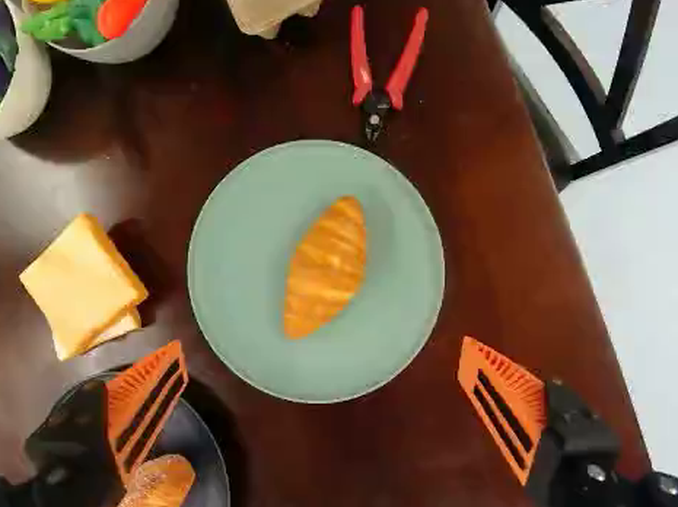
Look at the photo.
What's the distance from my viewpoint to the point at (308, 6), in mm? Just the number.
346
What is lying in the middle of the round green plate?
A golden-brown croissant is lying on the green plate.
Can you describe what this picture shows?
Two orange gripper fingers reach over a dark wooden table holding plates, bread-like items, containers and a red-handled hand tool.
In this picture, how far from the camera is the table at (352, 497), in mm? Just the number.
344
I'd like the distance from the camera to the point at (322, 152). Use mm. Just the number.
340
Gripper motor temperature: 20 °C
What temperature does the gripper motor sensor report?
The gripper motor temperature is 20 °C.
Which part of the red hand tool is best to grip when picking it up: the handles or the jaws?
Handles
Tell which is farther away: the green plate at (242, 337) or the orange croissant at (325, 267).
green plate
